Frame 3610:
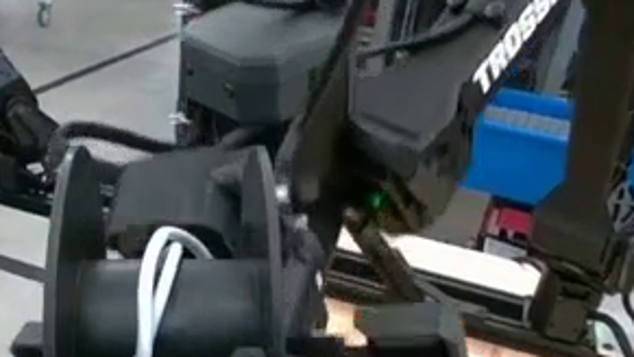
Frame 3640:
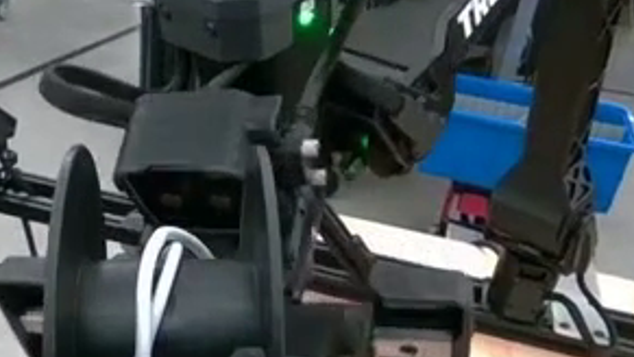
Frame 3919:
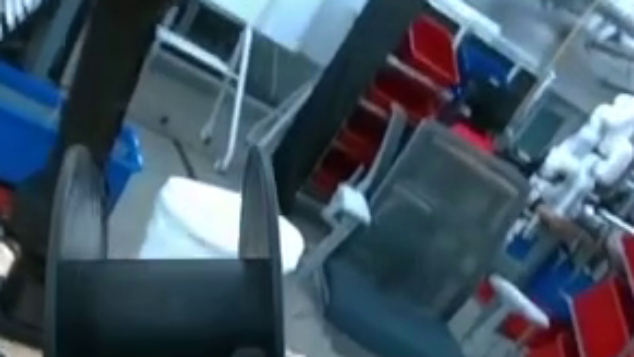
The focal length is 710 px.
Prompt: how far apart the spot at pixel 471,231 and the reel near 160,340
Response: They're about 96.0 inches apart.

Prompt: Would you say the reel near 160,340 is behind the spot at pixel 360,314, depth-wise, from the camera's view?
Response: no

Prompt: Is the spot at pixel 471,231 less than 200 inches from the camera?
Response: yes

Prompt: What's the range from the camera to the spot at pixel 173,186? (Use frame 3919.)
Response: Close to 72.2 inches.

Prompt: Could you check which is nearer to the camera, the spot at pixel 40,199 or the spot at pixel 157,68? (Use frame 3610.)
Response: The spot at pixel 40,199 sits closer.

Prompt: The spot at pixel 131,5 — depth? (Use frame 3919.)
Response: Estimated at 18.5 inches.

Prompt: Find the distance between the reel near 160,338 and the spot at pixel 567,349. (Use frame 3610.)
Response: Somewhere around 24.7 inches.

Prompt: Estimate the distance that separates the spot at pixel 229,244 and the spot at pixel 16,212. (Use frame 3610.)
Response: 89.6 inches

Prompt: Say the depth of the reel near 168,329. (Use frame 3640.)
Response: Roughly 4.5 inches from the viewpoint.

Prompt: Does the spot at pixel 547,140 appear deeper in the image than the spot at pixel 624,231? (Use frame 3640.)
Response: no

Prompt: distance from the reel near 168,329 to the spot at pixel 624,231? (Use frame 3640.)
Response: It comes to 109.9 inches.

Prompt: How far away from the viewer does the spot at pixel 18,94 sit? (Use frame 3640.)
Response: Somewhere near 124.7 inches.

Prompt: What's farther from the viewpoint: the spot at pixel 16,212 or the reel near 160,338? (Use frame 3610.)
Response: The spot at pixel 16,212 is deeper.

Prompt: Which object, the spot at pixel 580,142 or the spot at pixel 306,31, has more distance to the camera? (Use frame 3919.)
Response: The spot at pixel 306,31, by depth.

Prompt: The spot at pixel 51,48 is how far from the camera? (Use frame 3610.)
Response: The depth is 155.1 inches.

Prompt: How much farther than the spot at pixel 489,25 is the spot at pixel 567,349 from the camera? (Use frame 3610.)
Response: The spot at pixel 567,349 is 10.9 inches farther back.

